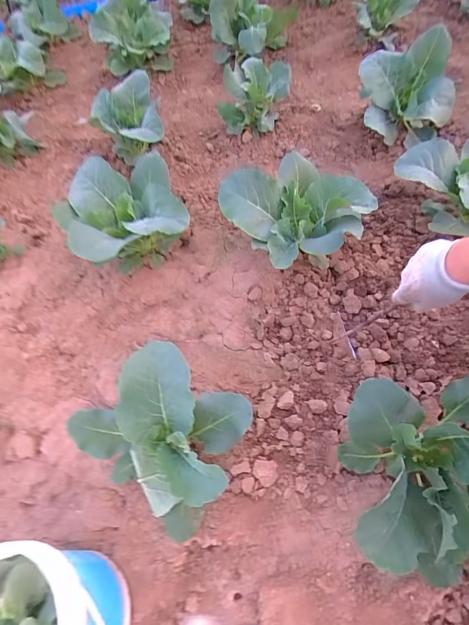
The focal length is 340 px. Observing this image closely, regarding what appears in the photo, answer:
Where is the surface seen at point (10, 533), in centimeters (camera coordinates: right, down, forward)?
(-38.9, 38.6, 61.6)

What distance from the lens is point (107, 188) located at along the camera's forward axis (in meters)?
0.846

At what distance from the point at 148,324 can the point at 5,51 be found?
1322mm

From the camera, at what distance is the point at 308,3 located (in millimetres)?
1701

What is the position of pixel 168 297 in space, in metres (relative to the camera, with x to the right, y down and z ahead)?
(-0.160, -0.037, 0.847)

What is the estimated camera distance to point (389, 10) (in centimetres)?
125.0

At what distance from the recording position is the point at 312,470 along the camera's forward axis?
597mm

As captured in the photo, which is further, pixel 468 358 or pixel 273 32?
pixel 273 32

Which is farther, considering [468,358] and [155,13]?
[155,13]

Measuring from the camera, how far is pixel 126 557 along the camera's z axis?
585 millimetres

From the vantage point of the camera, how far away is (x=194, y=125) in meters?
1.205

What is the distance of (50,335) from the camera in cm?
86.8

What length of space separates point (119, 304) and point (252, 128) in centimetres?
67.3

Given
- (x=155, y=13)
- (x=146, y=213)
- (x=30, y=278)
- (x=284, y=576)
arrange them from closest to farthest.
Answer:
(x=284, y=576) → (x=146, y=213) → (x=30, y=278) → (x=155, y=13)

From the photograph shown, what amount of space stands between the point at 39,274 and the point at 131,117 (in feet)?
1.748

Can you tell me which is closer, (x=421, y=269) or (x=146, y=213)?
(x=421, y=269)

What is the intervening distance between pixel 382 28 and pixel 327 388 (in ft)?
4.834

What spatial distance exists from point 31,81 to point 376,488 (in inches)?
69.97

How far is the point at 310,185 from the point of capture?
0.761 meters

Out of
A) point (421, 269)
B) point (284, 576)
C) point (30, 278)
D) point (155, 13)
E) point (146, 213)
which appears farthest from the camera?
point (155, 13)

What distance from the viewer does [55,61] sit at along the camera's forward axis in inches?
59.10

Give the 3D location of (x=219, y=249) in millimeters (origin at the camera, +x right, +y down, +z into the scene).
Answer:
(-38, -162, 889)

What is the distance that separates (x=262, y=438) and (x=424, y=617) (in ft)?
1.125
